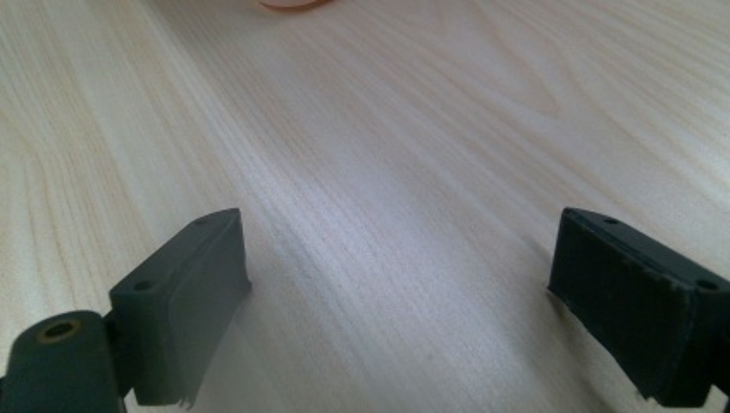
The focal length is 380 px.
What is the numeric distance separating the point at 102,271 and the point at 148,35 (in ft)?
0.47

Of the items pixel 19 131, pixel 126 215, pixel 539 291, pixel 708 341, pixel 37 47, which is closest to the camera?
pixel 708 341

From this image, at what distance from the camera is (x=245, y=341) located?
121mm

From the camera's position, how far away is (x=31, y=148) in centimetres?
17.0

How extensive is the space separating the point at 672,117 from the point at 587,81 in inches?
1.49

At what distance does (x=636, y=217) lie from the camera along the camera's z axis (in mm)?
139

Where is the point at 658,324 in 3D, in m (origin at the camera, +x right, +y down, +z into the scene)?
(0.054, 0.022, 0.068)

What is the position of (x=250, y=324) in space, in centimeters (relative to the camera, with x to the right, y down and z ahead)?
(-3.8, 3.9, 12.4)

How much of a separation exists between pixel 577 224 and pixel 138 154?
0.563 ft

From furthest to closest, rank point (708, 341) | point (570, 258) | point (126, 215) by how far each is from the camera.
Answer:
1. point (126, 215)
2. point (570, 258)
3. point (708, 341)

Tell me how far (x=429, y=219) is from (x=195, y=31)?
173 millimetres

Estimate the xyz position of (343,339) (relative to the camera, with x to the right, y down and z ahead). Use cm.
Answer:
(-0.7, 4.3, 12.0)

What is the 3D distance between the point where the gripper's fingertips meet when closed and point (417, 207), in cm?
3.6

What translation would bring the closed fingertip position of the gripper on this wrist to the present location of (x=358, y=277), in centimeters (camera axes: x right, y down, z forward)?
(-1.1, 1.9, 1.9)

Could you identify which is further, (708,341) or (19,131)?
(19,131)

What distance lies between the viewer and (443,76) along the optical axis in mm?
183

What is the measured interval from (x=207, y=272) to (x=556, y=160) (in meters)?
0.14

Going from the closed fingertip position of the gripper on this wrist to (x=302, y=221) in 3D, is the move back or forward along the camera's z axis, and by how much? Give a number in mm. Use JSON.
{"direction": "forward", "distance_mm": 32}

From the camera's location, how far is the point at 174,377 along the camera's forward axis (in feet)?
0.22

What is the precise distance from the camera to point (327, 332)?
12.2 cm

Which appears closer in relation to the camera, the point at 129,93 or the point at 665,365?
the point at 665,365

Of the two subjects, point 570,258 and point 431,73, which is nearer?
point 570,258

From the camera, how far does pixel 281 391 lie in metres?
0.11

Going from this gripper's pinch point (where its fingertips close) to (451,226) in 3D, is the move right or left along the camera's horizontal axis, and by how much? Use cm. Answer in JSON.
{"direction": "right", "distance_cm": 2.4}

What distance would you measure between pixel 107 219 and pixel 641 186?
0.695ft

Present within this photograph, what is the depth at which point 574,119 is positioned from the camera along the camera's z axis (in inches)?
6.50

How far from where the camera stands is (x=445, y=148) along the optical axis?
0.16m
